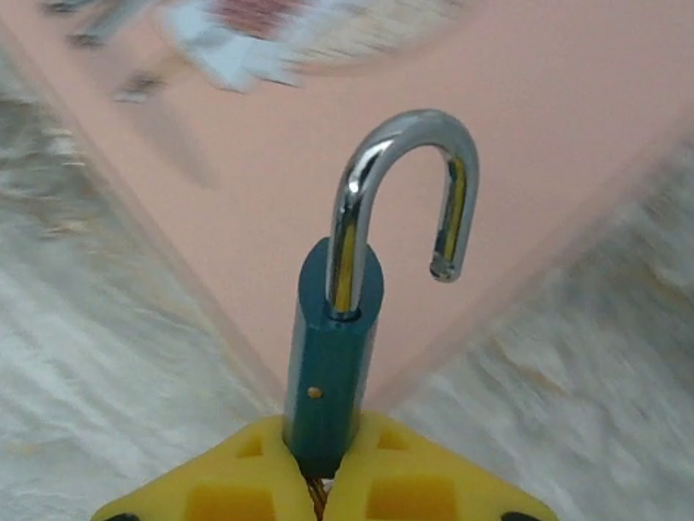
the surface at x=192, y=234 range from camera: 14.8 cm
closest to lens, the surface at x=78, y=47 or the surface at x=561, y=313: the surface at x=78, y=47
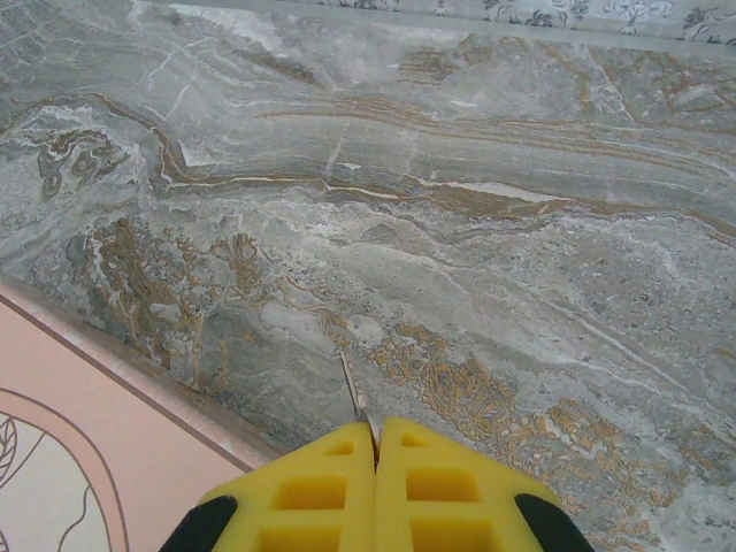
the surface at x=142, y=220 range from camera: 23.0 cm
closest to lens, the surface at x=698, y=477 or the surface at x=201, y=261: the surface at x=698, y=477
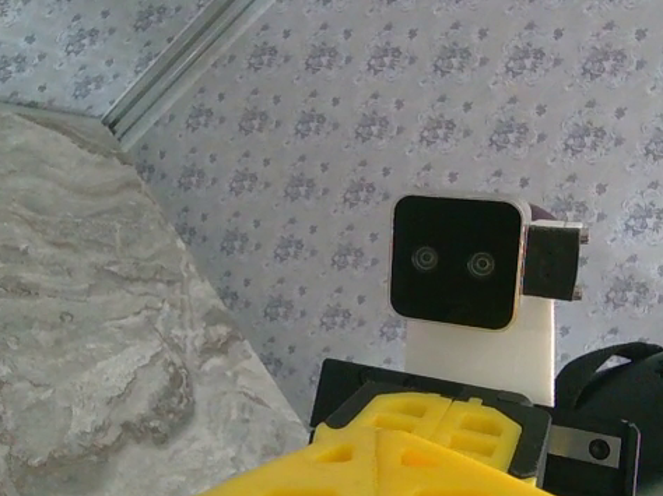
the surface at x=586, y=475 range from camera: 16.1 cm
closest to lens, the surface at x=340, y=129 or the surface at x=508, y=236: the surface at x=508, y=236
